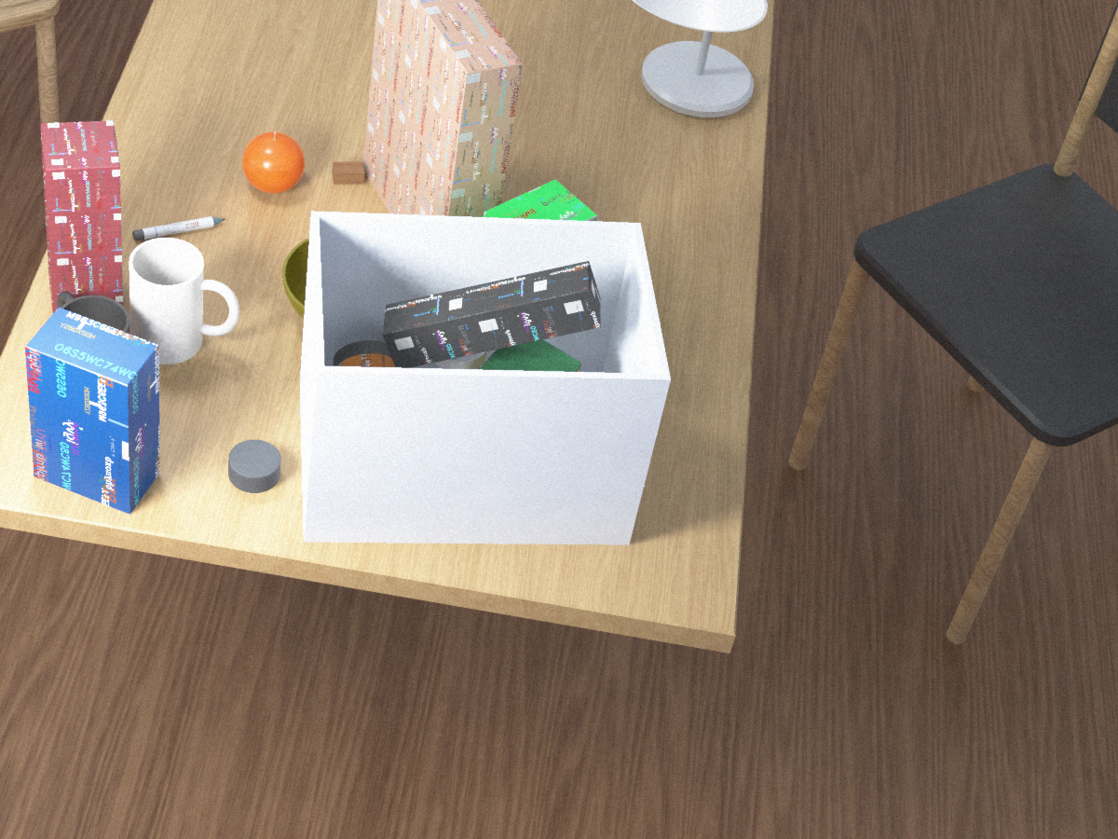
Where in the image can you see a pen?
(175,227)

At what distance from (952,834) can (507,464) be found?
4.067 feet

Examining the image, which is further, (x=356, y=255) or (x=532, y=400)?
(x=356, y=255)

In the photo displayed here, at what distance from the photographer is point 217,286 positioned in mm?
1953

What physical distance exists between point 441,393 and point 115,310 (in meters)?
0.378

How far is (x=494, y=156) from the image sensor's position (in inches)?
78.90

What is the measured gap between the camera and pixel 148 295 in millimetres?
1932

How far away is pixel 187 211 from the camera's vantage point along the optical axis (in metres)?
2.149

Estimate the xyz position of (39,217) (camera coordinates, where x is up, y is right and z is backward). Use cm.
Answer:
(32.8, -84.6, -336.7)

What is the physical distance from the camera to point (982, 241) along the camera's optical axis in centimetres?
292.9

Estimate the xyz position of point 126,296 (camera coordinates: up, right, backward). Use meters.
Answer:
(0.121, -0.429, -2.050)

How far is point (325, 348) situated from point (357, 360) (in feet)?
0.224

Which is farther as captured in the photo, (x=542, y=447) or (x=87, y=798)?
(x=87, y=798)

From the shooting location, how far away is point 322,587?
292.7 cm

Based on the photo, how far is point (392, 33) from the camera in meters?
2.057

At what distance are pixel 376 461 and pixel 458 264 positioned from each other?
0.712 ft

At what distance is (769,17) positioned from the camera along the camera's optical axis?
253.3cm

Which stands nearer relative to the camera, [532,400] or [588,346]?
[532,400]
